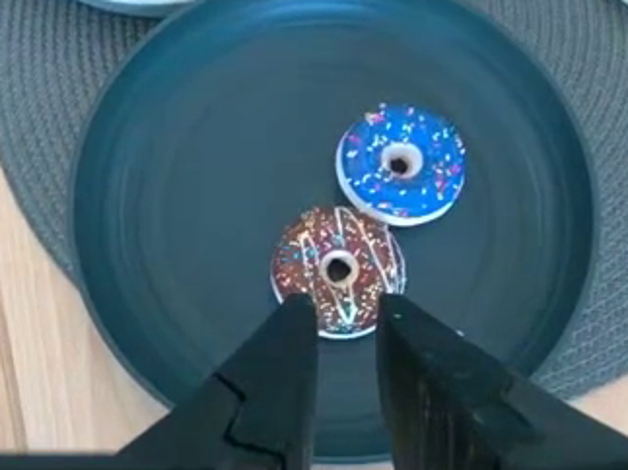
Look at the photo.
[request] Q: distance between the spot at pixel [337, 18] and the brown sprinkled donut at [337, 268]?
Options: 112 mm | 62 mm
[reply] 112 mm
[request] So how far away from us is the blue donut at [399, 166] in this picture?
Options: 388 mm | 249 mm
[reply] 249 mm
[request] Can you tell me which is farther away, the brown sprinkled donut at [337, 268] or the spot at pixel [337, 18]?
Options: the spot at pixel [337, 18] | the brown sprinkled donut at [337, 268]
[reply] the spot at pixel [337, 18]
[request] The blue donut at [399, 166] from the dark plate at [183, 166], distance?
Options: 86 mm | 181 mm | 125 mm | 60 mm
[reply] 86 mm
